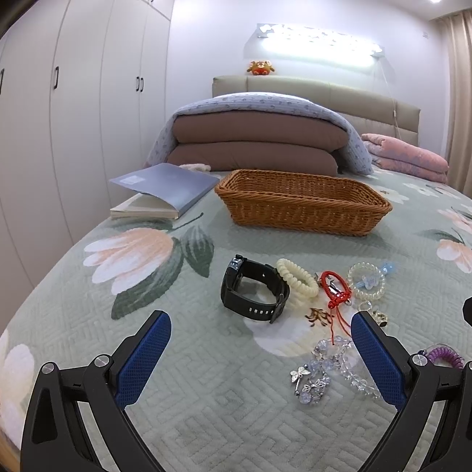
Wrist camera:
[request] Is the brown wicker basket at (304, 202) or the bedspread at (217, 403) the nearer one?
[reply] The bedspread.
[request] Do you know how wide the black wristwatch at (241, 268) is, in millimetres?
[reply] 59 millimetres.
